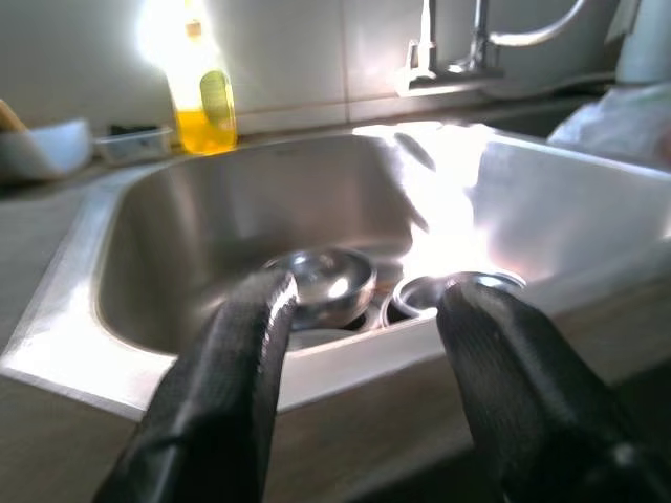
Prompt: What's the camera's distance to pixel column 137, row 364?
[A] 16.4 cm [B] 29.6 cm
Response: A

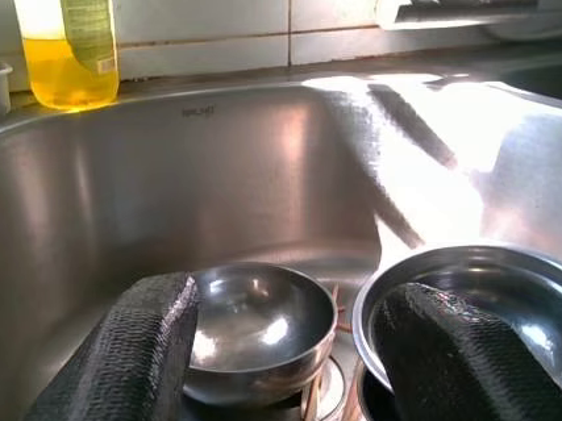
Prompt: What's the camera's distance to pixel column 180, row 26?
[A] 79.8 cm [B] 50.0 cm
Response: B

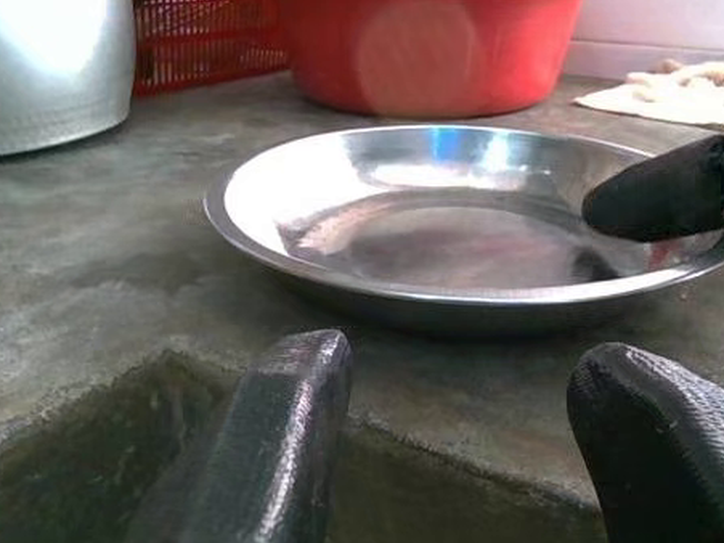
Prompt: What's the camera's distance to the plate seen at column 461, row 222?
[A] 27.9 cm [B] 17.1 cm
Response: A

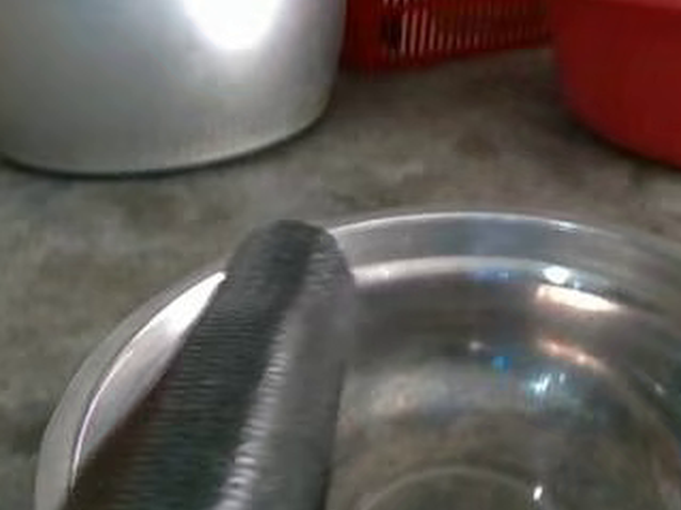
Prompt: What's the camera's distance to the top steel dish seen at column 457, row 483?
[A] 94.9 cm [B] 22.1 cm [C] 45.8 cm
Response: B

